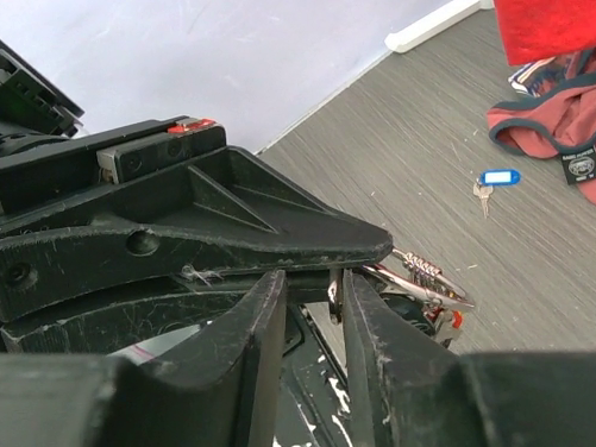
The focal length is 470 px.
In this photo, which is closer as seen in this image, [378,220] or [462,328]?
[462,328]

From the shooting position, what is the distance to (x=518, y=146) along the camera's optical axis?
59.4 cm

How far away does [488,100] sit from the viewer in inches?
25.92

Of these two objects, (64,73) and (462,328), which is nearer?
(462,328)

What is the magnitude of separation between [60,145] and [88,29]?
58.3cm

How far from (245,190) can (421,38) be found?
68.9 cm

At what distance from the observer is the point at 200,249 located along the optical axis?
144mm

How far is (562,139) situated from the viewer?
53.9cm

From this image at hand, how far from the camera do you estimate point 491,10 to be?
2.436ft

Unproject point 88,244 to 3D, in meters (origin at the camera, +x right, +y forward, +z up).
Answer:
(-0.059, 0.133, -0.006)

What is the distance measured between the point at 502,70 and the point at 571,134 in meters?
0.19

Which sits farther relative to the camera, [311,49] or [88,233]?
[311,49]

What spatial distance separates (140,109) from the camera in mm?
752

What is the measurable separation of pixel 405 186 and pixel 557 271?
228 mm

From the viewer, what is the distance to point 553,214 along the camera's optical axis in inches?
21.13

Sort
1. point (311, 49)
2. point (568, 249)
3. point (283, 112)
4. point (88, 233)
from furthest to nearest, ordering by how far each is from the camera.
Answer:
1. point (283, 112)
2. point (311, 49)
3. point (568, 249)
4. point (88, 233)

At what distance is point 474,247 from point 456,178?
0.11 m

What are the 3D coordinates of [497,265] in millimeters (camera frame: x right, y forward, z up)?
(235, 537, -50)

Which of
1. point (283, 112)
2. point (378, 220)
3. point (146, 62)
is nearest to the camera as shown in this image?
point (378, 220)

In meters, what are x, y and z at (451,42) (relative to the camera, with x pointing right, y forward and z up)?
(0.250, 0.748, 0.296)

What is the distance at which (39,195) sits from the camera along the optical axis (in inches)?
5.96

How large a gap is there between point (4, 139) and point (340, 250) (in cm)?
14.4

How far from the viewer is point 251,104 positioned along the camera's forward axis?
0.82 m
